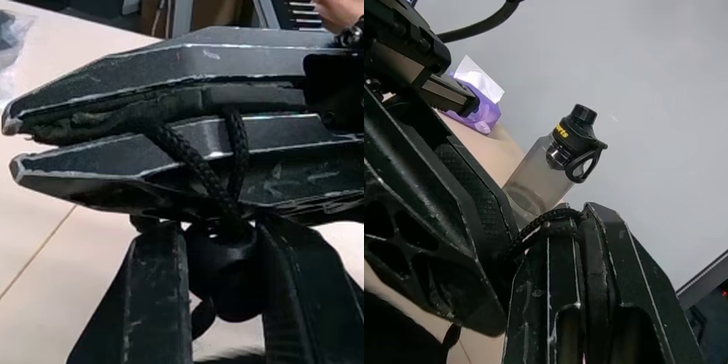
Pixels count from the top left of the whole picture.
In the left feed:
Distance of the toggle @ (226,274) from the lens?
3.5 in
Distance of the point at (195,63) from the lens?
3.5 in
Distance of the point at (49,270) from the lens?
12.8 in
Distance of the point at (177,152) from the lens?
3.3 in
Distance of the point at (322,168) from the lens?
4.0 in
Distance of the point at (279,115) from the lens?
3.7 in
